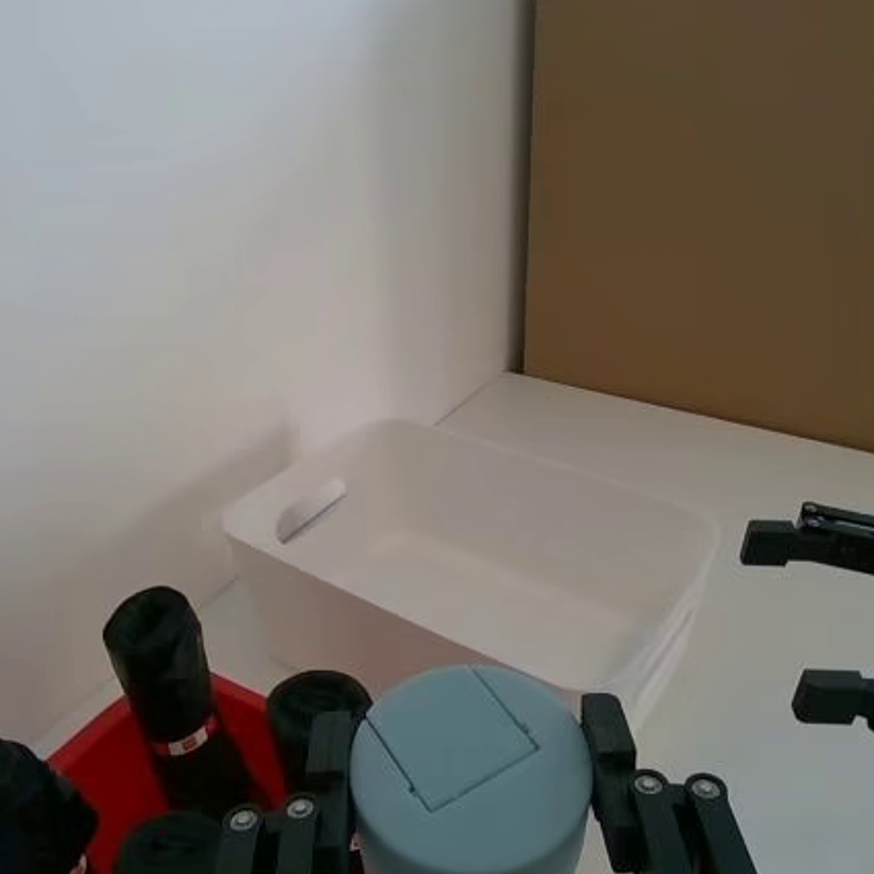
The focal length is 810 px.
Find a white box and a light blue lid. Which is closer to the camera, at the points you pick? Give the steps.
White box: pixel (412, 552), depth ≈ 69.2 cm
Light blue lid: pixel (469, 770), depth ≈ 16.6 cm
Compare the depths: 16.6 < 69.2
Closer to the camera: light blue lid
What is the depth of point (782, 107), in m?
0.723
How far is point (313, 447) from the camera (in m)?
0.720
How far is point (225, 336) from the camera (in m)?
0.594
